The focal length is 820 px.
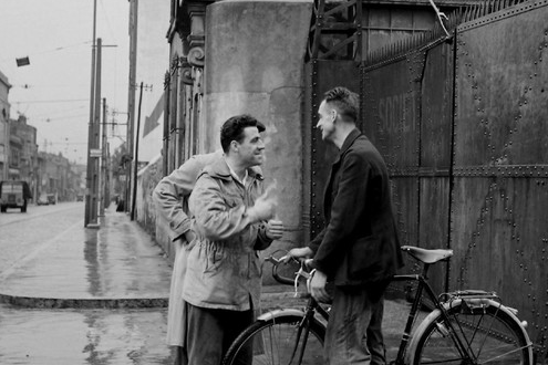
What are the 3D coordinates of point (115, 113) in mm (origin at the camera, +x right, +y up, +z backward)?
(-15011, 6556, -77978)

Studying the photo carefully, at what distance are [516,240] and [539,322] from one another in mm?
776

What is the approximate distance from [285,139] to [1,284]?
474cm

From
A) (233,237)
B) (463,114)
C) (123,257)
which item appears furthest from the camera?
(123,257)

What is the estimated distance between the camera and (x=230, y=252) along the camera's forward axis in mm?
4681

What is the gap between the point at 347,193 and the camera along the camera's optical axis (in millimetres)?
4509

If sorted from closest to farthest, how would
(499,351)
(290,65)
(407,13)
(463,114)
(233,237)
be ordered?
(233,237) → (499,351) → (463,114) → (290,65) → (407,13)

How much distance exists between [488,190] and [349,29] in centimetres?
389

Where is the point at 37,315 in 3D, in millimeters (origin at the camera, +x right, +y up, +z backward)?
(-2915, -1642, -10078)

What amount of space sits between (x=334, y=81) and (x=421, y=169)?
1.94 metres

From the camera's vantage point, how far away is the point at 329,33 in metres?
10.9

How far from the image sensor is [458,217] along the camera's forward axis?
8.32 m

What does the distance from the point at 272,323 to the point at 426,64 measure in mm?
5197

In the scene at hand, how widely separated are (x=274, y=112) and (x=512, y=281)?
517 cm

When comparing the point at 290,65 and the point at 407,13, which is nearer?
the point at 290,65

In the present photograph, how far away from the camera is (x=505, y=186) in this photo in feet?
24.0

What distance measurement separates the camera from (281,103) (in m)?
11.5

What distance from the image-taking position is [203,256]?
4.69 metres

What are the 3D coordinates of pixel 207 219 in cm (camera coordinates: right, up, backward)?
(-37, -21, -457)

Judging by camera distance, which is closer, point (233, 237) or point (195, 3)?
point (233, 237)

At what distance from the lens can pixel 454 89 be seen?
27.7ft

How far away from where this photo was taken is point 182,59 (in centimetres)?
1651
